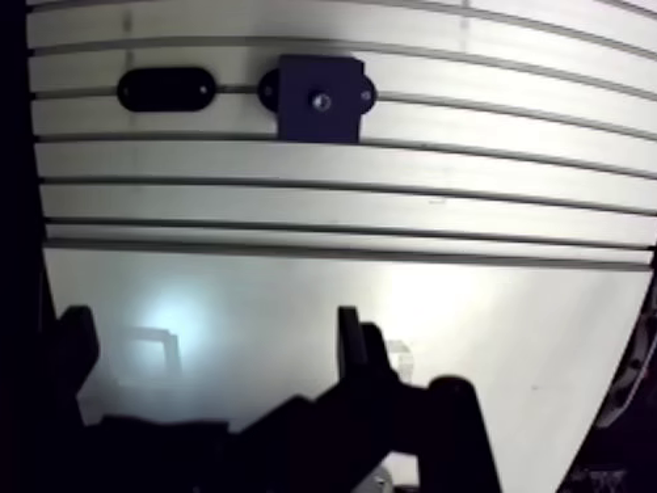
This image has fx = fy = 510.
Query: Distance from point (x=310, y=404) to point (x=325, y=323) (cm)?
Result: roughly 49.7 centimetres
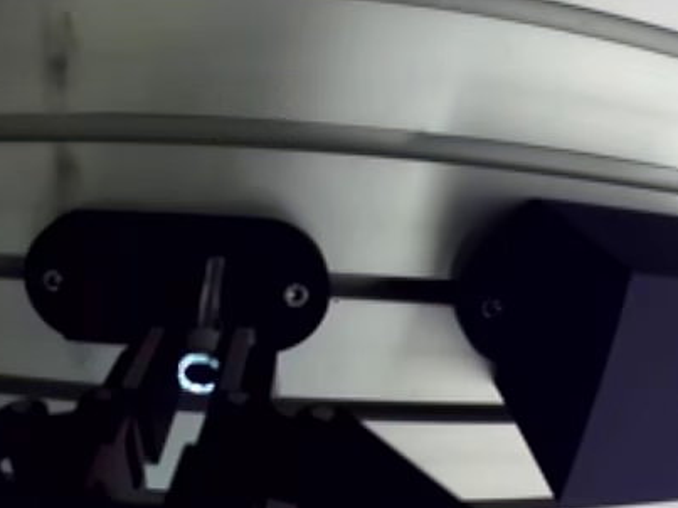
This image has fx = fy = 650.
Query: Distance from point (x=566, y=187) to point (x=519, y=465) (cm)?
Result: roughly 11.8 centimetres
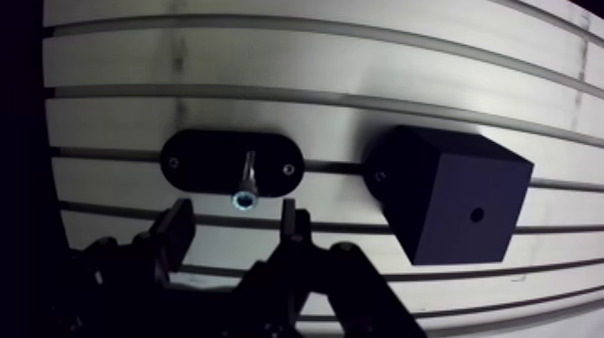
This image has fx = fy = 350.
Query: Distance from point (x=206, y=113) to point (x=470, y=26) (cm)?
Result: roughly 20.7 centimetres
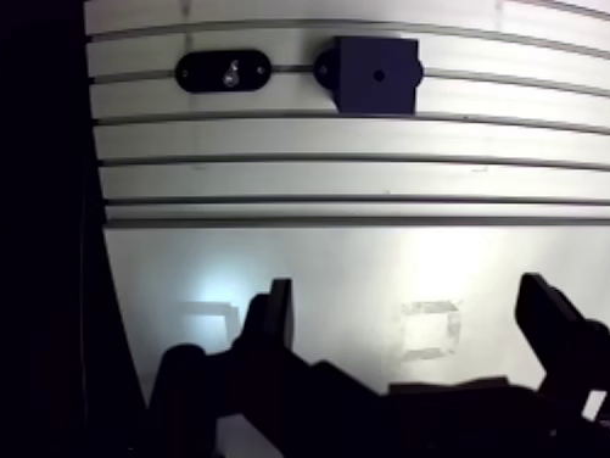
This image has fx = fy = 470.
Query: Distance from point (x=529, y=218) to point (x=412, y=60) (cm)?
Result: roughly 27.8 centimetres
